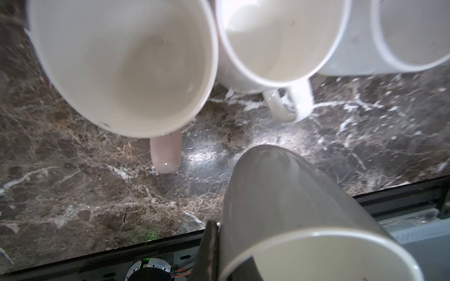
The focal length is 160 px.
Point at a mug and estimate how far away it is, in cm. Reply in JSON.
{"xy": [155, 78], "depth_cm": 16.8}
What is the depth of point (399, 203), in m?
0.275
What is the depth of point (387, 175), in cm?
25.5
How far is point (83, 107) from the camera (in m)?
0.078
